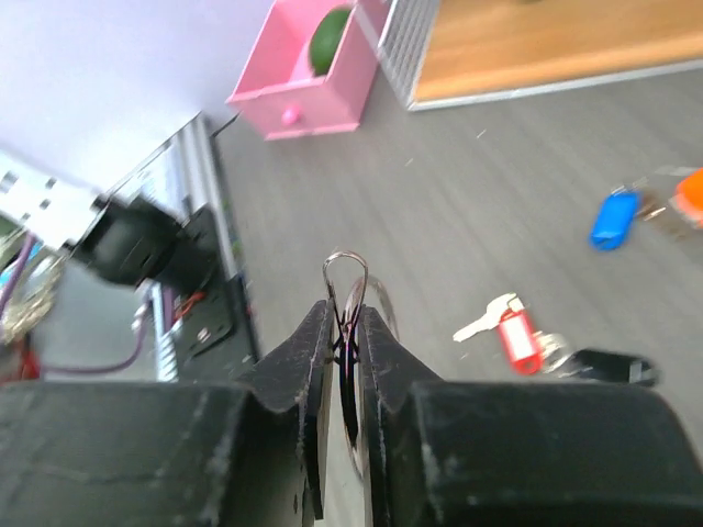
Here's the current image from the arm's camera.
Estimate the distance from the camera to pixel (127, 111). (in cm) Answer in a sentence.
The estimated depth of pixel (127, 111) from the camera is 63.6 cm.
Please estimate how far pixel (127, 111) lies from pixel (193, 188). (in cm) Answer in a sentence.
The vector from pixel (127, 111) to pixel (193, 188) has a length of 17.1 cm.
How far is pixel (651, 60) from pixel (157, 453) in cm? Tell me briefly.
Straight-line distance, pixel (651, 60) to pixel (157, 453): 43.0 cm.
